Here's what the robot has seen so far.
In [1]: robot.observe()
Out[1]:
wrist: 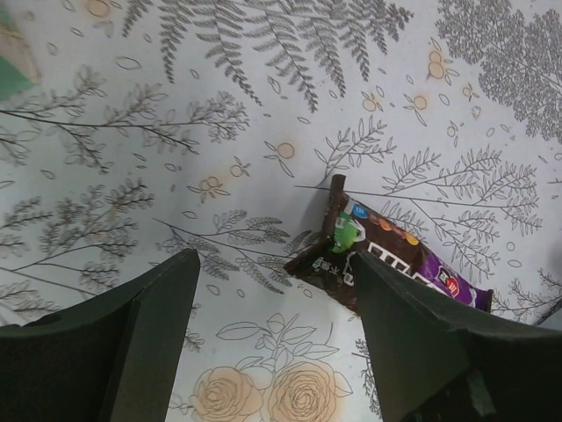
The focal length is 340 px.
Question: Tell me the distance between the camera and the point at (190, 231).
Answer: approximately 0.159 m

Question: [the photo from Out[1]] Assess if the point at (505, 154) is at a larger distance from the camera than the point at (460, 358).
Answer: yep

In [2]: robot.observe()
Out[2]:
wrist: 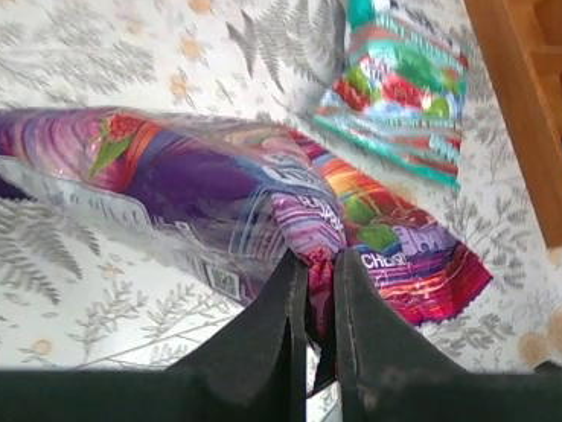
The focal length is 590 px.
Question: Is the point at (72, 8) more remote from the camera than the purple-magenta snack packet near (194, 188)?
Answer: yep

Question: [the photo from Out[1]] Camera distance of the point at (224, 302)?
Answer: approximately 0.163 m

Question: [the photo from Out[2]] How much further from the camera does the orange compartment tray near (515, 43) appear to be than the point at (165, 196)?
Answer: approximately 0.334 m

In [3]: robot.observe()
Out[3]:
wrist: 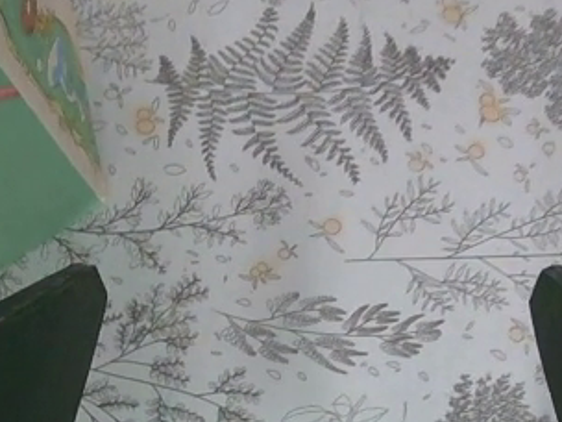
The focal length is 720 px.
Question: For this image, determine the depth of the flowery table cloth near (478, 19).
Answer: approximately 0.393 m

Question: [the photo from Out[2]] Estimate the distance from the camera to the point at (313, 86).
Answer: approximately 0.477 m

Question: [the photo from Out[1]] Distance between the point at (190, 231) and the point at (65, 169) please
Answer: approximately 0.059 m

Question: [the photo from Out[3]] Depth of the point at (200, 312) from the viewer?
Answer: approximately 0.347 m

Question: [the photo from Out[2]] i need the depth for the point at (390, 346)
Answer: approximately 0.085 m

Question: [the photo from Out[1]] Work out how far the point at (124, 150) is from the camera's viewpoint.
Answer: approximately 0.153 m

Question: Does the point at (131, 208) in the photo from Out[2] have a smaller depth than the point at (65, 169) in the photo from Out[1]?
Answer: nope

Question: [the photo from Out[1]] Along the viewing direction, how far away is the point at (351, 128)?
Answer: approximately 0.185 m

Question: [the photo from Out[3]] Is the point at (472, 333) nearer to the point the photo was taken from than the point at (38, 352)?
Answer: nope

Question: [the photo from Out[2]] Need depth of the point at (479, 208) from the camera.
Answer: approximately 0.490 m

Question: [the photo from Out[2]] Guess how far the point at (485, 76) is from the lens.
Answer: approximately 0.541 m

